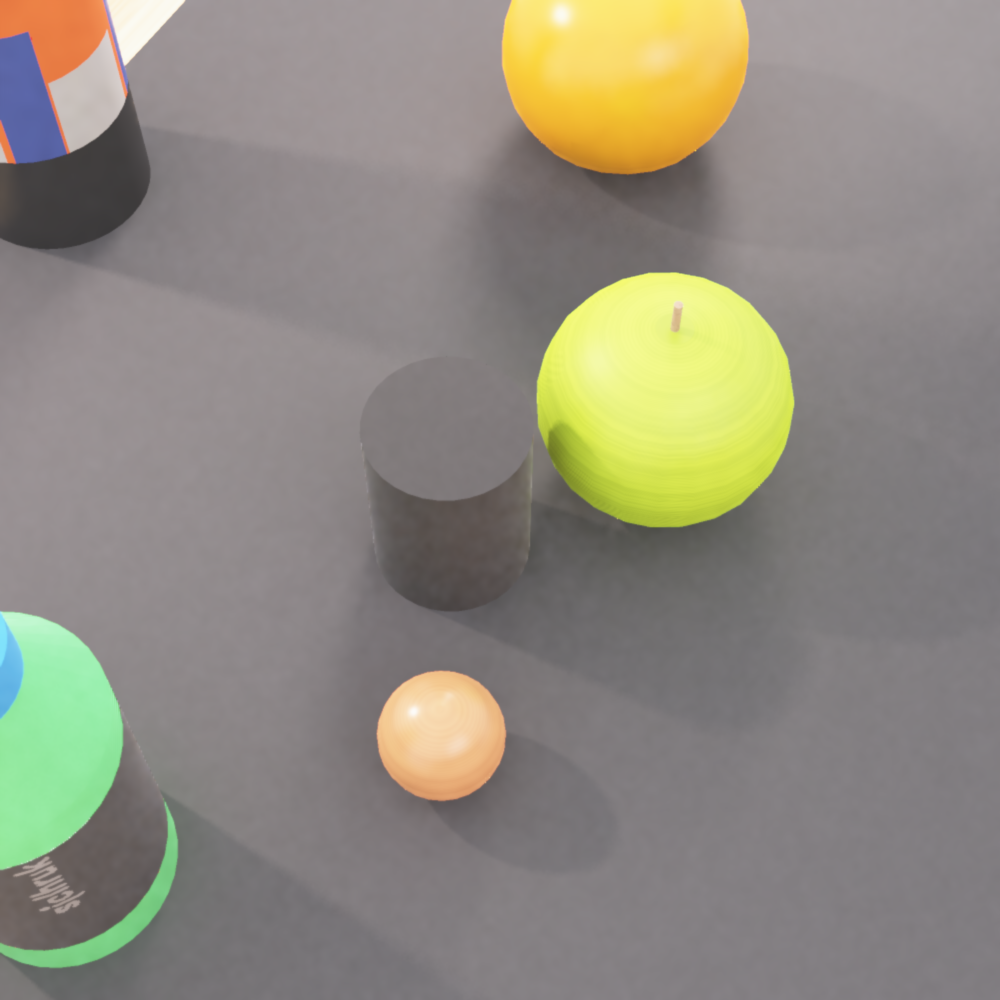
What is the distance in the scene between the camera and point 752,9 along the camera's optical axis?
1.929 feet

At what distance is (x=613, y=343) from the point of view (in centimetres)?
42.9

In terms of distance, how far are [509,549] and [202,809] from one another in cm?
10.7

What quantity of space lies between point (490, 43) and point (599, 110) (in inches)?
3.87

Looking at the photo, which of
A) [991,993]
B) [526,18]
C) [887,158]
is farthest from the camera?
[887,158]

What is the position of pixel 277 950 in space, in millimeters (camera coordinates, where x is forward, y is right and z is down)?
(408, -56, 113)

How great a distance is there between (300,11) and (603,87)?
0.15 m

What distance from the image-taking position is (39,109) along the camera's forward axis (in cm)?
47.8

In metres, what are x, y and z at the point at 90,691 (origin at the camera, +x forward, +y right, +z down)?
(0.347, -0.087, 0.041)

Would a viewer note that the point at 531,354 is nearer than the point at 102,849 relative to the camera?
No

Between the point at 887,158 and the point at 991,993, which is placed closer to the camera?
the point at 991,993

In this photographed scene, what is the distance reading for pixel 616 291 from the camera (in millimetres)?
443

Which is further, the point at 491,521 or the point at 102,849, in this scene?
the point at 491,521

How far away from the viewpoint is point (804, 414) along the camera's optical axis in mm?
494

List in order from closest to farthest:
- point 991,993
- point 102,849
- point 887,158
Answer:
point 102,849, point 991,993, point 887,158

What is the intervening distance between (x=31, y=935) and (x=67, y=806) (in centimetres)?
6.2

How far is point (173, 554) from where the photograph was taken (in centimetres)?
46.8

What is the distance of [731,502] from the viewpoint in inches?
17.47

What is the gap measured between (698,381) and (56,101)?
0.21m

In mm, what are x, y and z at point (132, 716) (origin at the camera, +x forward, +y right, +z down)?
(442, -100, 59)

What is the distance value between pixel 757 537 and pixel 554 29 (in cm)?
16.6

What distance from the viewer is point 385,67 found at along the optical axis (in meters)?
0.57

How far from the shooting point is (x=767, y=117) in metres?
0.56
